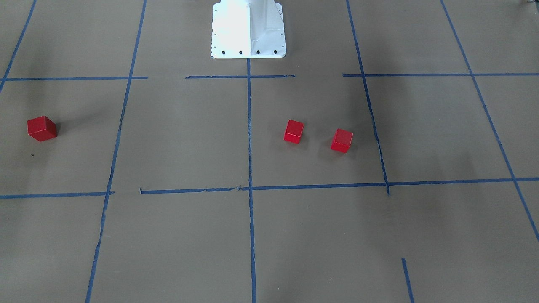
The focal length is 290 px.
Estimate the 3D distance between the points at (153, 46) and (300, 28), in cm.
54.3
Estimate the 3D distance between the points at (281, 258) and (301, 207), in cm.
14.9
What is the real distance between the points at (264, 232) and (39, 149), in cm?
70.2
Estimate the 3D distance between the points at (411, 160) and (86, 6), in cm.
127.9
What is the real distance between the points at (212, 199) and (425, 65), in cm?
88.8
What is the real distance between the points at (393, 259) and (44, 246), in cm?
91.2
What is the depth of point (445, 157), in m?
0.907
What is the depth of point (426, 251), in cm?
78.2
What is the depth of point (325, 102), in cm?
96.8
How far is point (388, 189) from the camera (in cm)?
85.2
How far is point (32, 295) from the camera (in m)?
0.703
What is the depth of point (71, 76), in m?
0.965
